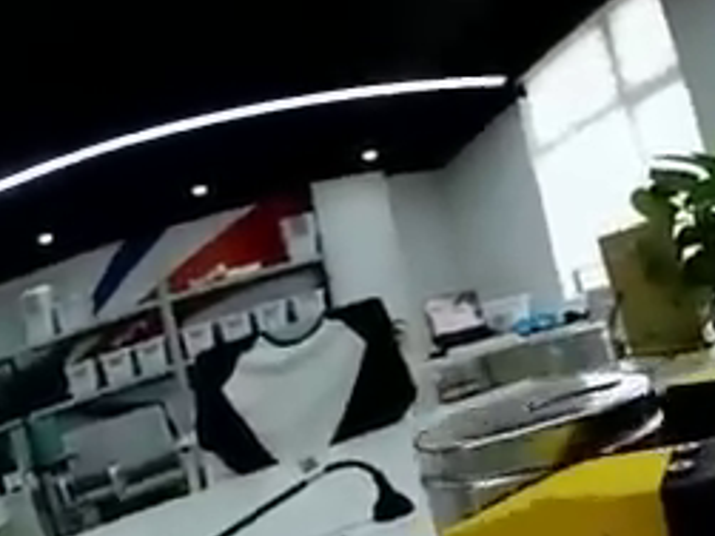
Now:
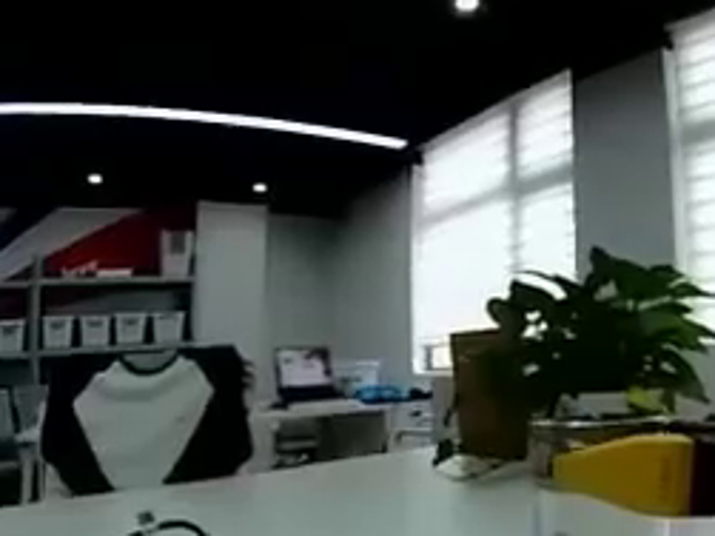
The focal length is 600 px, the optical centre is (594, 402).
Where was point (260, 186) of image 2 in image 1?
[370, 154]
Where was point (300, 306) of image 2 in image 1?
[437, 258]
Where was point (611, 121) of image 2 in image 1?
[704, 12]
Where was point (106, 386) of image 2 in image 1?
[253, 364]
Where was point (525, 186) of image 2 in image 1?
[635, 95]
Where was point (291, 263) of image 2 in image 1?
[419, 219]
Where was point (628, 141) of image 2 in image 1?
out of view
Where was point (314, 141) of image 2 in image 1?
[412, 97]
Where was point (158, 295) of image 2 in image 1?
[292, 279]
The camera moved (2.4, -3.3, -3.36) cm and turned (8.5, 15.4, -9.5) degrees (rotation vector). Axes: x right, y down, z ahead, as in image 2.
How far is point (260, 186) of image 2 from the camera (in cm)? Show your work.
In image 1: (370, 154)
Lens distortion: too large to triangulate
Depth by eye ≈ 455.4 cm
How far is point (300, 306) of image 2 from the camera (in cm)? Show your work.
In image 1: (437, 258)
Lens distortion: too large to triangulate
Depth by eye ≈ 487.5 cm
